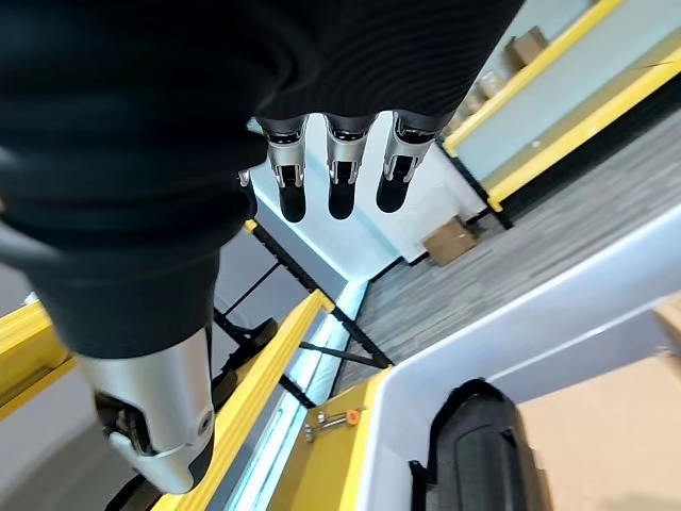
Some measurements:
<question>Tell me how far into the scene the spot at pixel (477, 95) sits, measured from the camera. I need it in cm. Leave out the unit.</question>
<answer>117.2</answer>
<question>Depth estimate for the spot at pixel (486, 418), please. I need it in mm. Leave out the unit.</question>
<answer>381</answer>
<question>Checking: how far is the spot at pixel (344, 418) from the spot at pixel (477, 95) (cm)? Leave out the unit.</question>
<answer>114.3</answer>
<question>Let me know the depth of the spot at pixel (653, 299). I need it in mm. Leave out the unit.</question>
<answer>325</answer>
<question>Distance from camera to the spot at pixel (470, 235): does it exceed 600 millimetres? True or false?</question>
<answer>true</answer>
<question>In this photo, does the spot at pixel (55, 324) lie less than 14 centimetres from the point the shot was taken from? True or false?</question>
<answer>true</answer>
